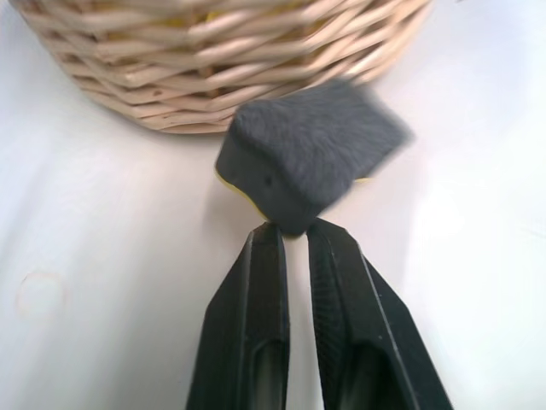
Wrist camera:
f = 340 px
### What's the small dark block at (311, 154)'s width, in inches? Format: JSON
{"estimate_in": 1.3}

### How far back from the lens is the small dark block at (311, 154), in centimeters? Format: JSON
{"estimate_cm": 8.4}

